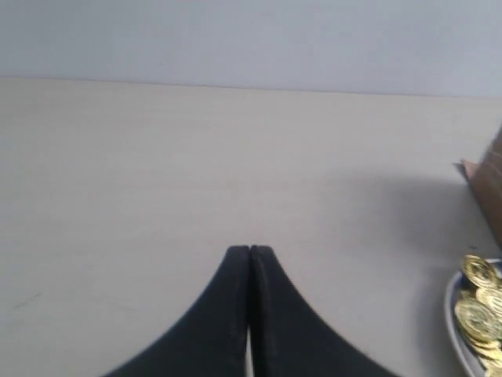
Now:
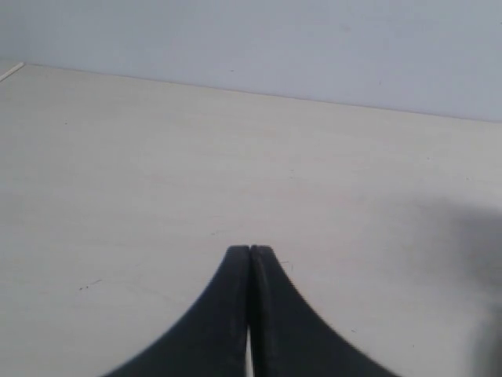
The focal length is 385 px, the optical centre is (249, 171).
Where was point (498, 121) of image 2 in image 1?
[422, 95]
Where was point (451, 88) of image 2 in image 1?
[377, 67]
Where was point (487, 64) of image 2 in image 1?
[407, 42]
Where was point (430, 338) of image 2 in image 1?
[369, 307]
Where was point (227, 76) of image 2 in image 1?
[158, 71]
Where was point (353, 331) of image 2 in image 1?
hidden
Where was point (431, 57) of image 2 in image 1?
[356, 39]
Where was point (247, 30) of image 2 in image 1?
[173, 22]
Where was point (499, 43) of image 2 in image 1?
[416, 21]
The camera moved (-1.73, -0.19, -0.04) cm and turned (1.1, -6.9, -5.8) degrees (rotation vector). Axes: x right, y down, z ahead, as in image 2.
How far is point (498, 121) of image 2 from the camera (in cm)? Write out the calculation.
Same point in image 1: (422, 95)
Lens distortion: small
Without the rotation = (422, 95) rotated by (-1.1, 6.9, 5.8) degrees = (488, 119)
Parallax in x = 488 - 498 = -10 px
Pixels from centre = 488 - 249 = 239 px
Depth = (focal length * move right - pixels from centre * move ahead) / parallax = (385 * (-1.73) - 239 * (-0.04)) / (-10) = (-666.05 - (-9.56)) / (-10) = -656.49 / (-10) = 65.6 cm
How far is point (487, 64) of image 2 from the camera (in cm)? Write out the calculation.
Same point in image 1: (407, 42)
Lens distortion: small
Without the rotation = (407, 42) rotated by (-1.1, 6.9, 5.8) degrees = (476, 62)
Parallax in x = 476 - 487 = -11 px
Pixels from centre = 476 - 249 = 227 px
Depth = (focal length * move right - pixels from centre * move ahead) / parallax = (385 * (-1.73) - 227 * (-0.04)) / (-11) = (-666.05 - (-9.08)) / (-11) = -656.97 / (-11) = 59.7 cm
